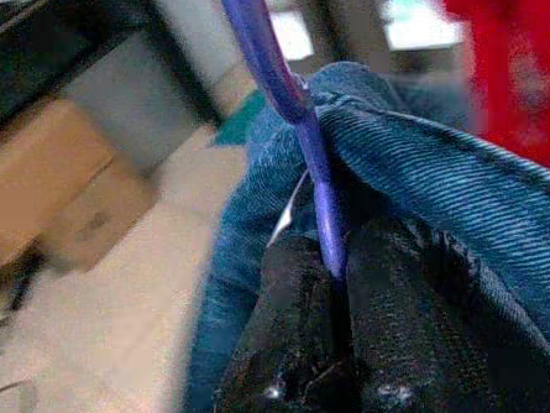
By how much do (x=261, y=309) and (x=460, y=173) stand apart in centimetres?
3.9

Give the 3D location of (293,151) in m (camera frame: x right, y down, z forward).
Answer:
(0.004, -0.011, 0.100)

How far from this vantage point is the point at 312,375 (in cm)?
6.2

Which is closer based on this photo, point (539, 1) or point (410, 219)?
point (410, 219)

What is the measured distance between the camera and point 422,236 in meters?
0.086

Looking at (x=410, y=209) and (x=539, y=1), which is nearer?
(x=410, y=209)

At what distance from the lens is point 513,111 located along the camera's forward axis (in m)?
0.448

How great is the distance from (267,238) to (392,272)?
50mm

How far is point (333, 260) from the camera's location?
8.4 centimetres

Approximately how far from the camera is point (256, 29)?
0.225ft

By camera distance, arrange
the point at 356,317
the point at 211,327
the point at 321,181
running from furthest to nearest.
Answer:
the point at 211,327
the point at 321,181
the point at 356,317

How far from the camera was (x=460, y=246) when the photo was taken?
0.084 metres

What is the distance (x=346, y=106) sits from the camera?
0.310ft

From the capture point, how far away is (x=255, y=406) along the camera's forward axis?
5.8cm

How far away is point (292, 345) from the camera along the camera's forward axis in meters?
0.063

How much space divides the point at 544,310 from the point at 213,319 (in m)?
0.079

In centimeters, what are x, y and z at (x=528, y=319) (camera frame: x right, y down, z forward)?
(4.1, 1.8, 7.8)

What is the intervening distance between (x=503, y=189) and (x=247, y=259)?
6.3 cm

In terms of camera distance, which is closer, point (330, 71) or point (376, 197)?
point (376, 197)

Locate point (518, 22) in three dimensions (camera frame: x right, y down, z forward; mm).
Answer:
(196, -148, 386)

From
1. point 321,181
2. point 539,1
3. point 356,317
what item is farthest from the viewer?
point 539,1

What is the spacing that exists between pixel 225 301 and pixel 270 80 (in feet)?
0.225

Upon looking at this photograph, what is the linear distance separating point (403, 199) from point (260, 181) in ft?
0.117
